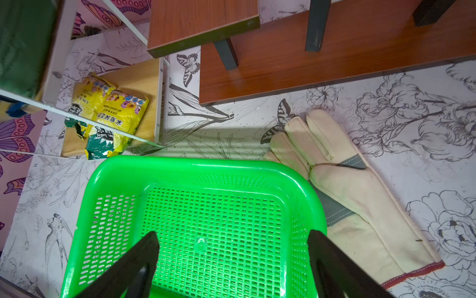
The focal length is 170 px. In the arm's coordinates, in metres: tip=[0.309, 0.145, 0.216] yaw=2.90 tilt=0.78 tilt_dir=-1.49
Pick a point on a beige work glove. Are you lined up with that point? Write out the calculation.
Beige work glove: pixel (379, 236)
Spot straight below the gripper: (270, 211)
Offset right in the picture ≈ 0.145 m
Offset up in the picture ≈ -0.025 m
Picture right, in the arm's axes = (cos(yaw), sin(yaw)) = (cos(2.90), sin(2.90)) = (-0.971, 0.239)
Picture up, in the arm's axes = (-sin(yaw), cos(yaw)) = (-0.239, -0.971)
Move = offset right × picture right + offset up × picture up = 0.145 × (-0.971, 0.239) + (-0.025) × (-0.239, -0.971) = (-0.135, 0.059) m
Target = tip + move = (0.309, 0.145) + (-0.135, 0.059) = (0.174, 0.204) m
Length of the move = √((-0.135)² + 0.059²) = 0.147 m
Lined up (within 0.02 m)? 0.147 ≥ 0.02, so no
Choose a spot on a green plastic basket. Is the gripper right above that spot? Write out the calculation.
Green plastic basket: pixel (232, 214)
Spot straight below the gripper: (270, 211)
Offset right in the picture ≈ -0.069 m
Offset up in the picture ≈ -0.008 m
Picture right, in the arm's axes = (cos(yaw), sin(yaw)) = (cos(2.90), sin(2.90)) = (-0.971, 0.239)
Picture up, in the arm's axes = (-sin(yaw), cos(yaw)) = (-0.239, -0.971)
Move = offset right × picture right + offset up × picture up = -0.069 × (-0.971, 0.239) + (-0.008) × (-0.239, -0.971) = (0.069, -0.009) m
Target = tip + move = (0.309, 0.145) + (0.069, -0.009) = (0.378, 0.136) m
Length of the move = √(0.069² + (-0.009)²) = 0.070 m
Lined up (within 0.02 m)? 0.070 ≥ 0.02, so no
